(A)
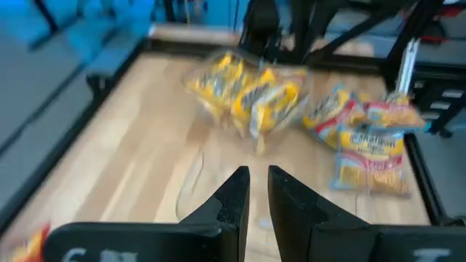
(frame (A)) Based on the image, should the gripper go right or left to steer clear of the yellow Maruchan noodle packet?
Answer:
left
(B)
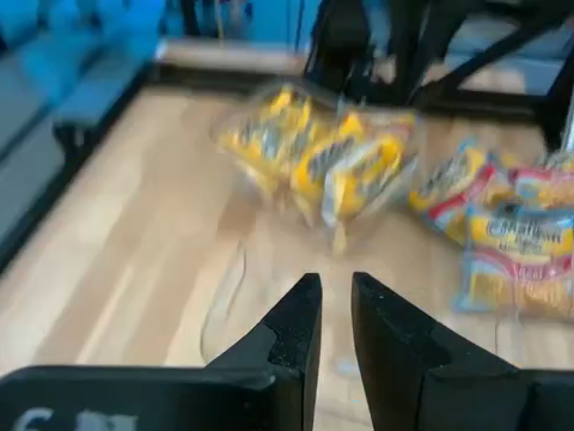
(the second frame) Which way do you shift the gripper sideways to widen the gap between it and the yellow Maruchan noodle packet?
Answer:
left
